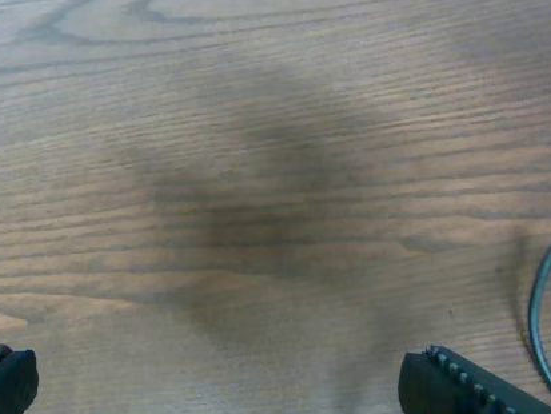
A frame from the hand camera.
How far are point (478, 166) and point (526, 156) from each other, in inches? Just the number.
1.2
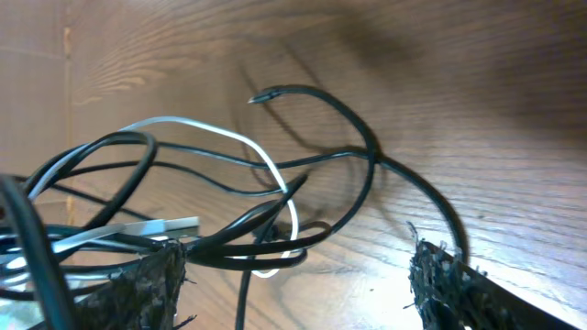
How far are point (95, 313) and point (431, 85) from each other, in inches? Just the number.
7.1
